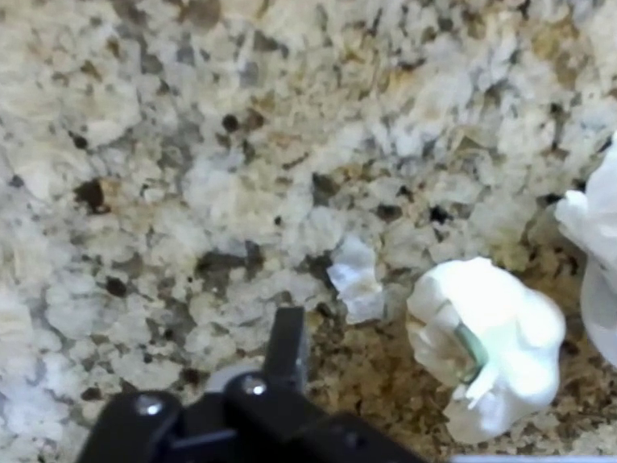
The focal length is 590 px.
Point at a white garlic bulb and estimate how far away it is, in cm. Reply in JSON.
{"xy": [486, 326], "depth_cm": 15.3}
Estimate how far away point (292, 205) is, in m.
0.175
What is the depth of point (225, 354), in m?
0.191
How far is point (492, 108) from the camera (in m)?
0.168
